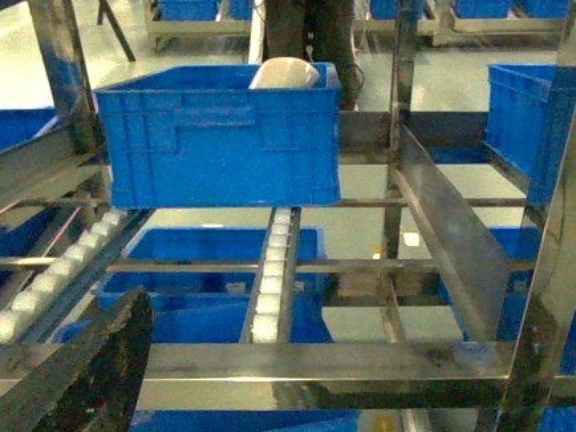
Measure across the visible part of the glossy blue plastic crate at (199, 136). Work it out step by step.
True span ≈ 30.0 cm
Edge pixels: (107, 138), (338, 134)
Span in pixels = √((338 − 107)² + (138 − 134)²) = 231 px
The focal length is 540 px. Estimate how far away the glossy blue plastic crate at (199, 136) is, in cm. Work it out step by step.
Distance from the camera = focal length × true span ÷ span in pixels = 540 × 30.0 ÷ 231 = 70.1 cm
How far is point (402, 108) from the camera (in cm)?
111.0
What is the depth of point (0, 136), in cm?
118.4
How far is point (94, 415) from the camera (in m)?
0.079
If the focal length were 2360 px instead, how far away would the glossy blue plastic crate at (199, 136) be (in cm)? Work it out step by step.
Distance from the camera = focal length × true span ÷ span in pixels = 2360 × 30.0 ÷ 231 = 306.5 cm
